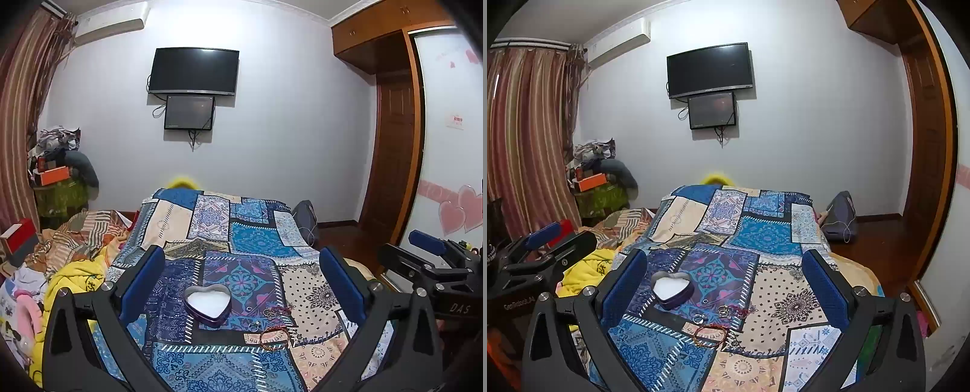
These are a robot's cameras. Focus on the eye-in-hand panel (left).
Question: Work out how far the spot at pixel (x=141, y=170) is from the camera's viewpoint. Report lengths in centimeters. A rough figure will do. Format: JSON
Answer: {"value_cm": 146}

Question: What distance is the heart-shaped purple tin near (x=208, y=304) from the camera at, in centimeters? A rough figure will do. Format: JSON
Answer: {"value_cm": 32}

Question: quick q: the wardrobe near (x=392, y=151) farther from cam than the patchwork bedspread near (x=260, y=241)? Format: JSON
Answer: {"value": true}

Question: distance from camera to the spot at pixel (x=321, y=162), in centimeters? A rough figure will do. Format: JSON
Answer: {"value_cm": 180}

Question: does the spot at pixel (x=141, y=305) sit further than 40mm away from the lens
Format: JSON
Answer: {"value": true}

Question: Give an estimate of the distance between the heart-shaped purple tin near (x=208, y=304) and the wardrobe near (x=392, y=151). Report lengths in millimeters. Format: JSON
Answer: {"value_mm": 2195}

